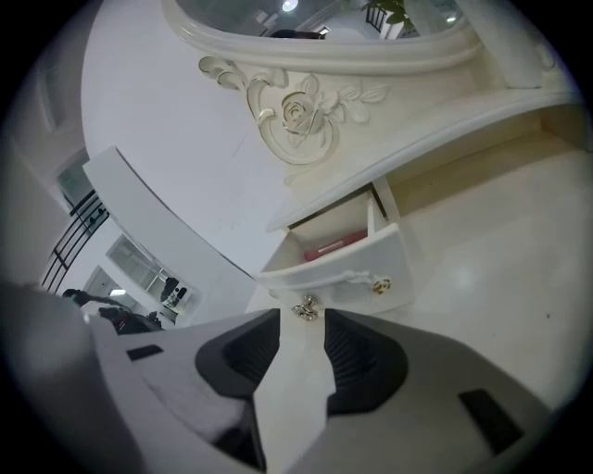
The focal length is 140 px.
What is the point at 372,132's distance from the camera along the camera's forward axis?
6.61 inches

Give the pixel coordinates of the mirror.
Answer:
[305,18]

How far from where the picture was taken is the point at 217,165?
32.6 centimetres

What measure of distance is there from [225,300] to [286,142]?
33.20 inches

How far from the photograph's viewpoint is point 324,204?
136mm

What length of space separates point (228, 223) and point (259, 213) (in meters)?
0.189

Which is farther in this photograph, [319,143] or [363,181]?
[319,143]

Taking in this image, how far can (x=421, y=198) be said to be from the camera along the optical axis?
16.4 cm

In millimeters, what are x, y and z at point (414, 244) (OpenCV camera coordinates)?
(139, 7, 139)

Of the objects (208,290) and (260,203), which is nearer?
(260,203)

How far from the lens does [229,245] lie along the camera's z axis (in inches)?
25.90

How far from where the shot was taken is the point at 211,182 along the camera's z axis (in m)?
0.381

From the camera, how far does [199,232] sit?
0.685 m

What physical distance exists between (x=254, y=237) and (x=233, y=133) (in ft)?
1.166

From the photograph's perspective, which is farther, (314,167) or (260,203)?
(260,203)

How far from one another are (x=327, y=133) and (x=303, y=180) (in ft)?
0.317

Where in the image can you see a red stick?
[333,245]

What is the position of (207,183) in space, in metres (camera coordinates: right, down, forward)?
(-0.297, -0.179, 0.390)

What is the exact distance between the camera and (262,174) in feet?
1.017
